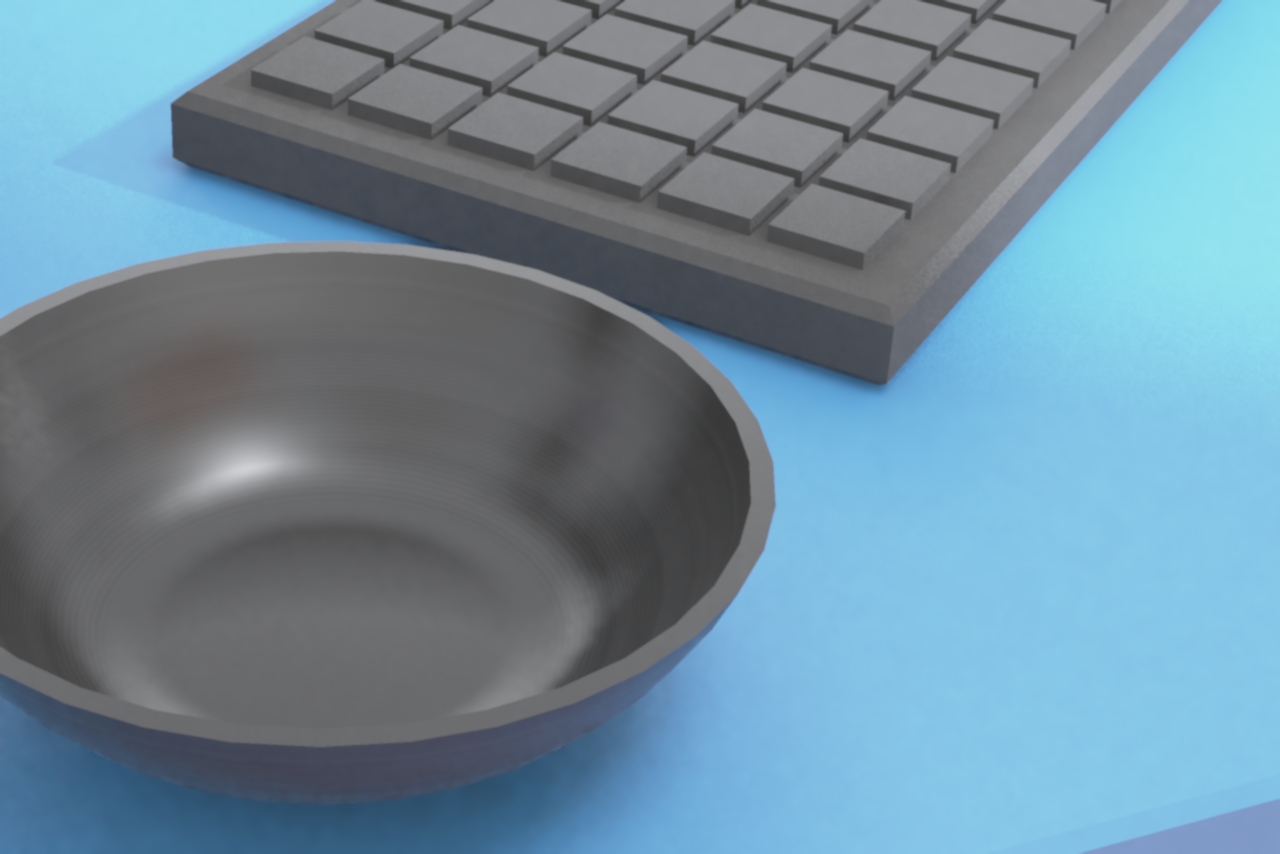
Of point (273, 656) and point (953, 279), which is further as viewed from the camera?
point (953, 279)

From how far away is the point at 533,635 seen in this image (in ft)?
1.099

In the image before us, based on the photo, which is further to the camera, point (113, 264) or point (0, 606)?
point (113, 264)

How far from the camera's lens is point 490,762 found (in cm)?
28.8

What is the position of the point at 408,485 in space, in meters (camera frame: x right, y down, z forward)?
(-0.031, 0.008, 0.359)

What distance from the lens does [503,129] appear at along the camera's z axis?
425 mm

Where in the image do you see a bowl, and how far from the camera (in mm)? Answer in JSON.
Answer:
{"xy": [357, 515], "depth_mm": 355}

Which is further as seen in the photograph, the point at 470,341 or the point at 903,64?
the point at 903,64

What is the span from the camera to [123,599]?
33.6 centimetres

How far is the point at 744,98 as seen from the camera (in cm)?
44.0

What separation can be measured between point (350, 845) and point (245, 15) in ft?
0.757

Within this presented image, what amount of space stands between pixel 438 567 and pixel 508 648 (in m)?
0.019

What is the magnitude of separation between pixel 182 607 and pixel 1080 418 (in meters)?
0.139

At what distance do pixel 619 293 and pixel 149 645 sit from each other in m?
0.111

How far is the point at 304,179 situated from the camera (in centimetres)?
43.0

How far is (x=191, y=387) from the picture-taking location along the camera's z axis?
357 millimetres

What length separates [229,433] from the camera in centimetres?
35.8

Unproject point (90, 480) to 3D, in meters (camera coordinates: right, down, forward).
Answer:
(-0.072, 0.007, 0.345)
